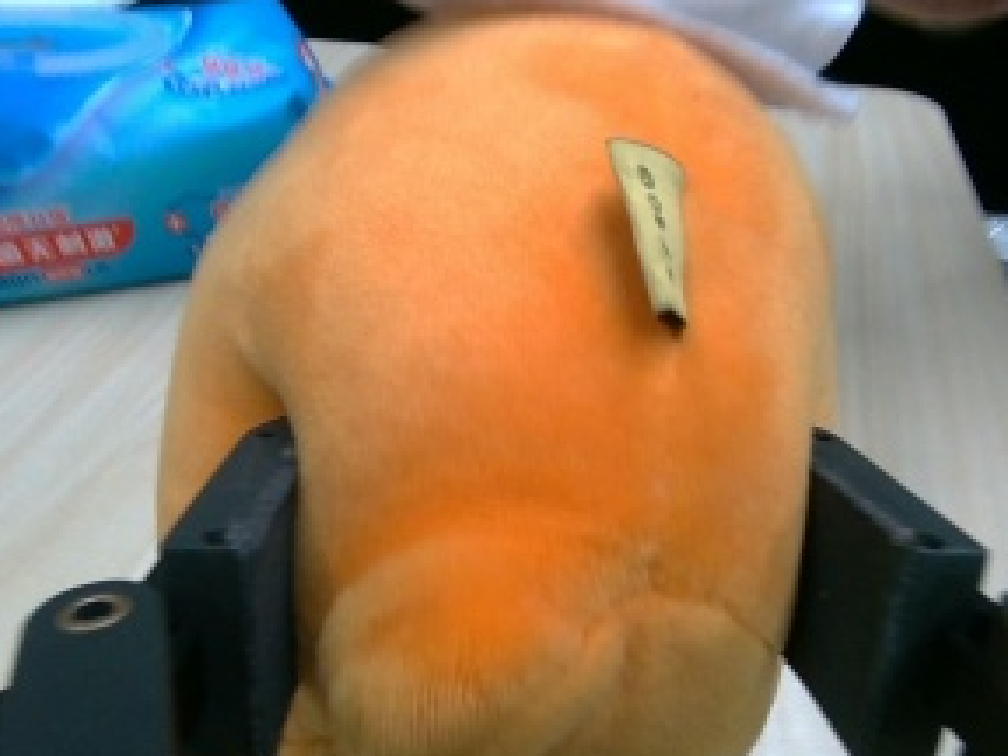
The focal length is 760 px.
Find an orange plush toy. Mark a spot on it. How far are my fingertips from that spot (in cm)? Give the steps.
Where the fingertips would meet: pixel (530, 463), depth ~ 11.4 cm
Orange plush toy: pixel (554, 439), depth ~ 7.2 cm
Forward = object depth - fingertip depth = 7.2 - 11.4 = -4.2 cm
Right of the fingertips ~ -0.1 cm
Down from the fingertips ~ -0.5 cm
Straight-line distance = sqrt(forward**2 + right**2 + down**2) = sqrt((-4.2)**2 + (-0.1)**2 + (-0.5)**2) = 4.2 cm
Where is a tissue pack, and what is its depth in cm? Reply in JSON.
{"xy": [8, 162], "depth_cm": 23.1}
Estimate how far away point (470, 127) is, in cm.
8.2
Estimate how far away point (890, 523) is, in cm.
7.3
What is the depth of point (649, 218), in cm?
7.4
